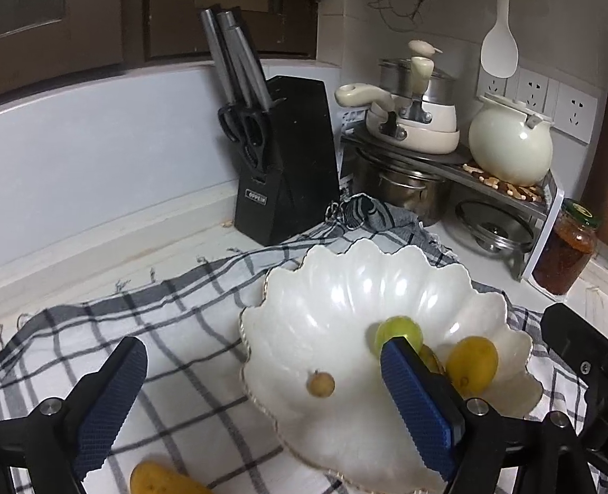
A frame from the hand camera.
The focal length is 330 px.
[request] Tell me: the spot at pixel (345, 415) or the spot at pixel (120, 273), which is nearer the camera? Reply in plain English.
[reply] The closer one is the spot at pixel (345, 415).
[request] From the camera's point of view, which is nearer: the spot at pixel (473, 213) or the spot at pixel (395, 283)? Reply in plain English.
[reply] That would be the spot at pixel (395, 283).
[request] How far does the camera sit from the spot at pixel (373, 174)? Reply in plain English.
[reply] About 542 mm.
[request] Depth estimate for the spot at pixel (202, 396), please. Reply in plain English.
[reply] Somewhere near 265 mm.
[request] Looking at this photo, what's the depth of the spot at pixel (435, 361)? Reply in plain English.
[reply] I'd estimate 279 mm.
[request] How much distance lies between the spot at pixel (373, 174) and the spot at pixel (473, 213), point to point? Reply in plain English.
[reply] It comes to 208 mm.
